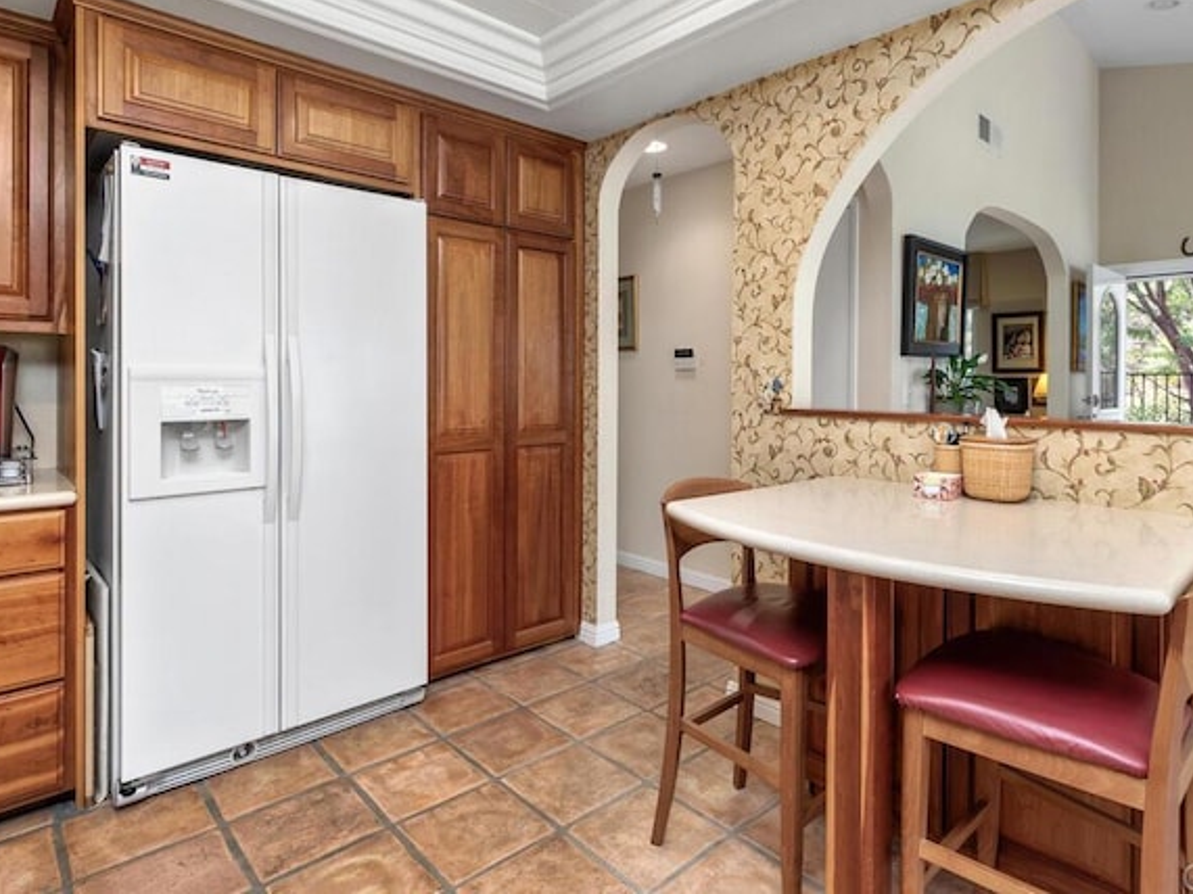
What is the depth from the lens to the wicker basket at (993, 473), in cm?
182.1
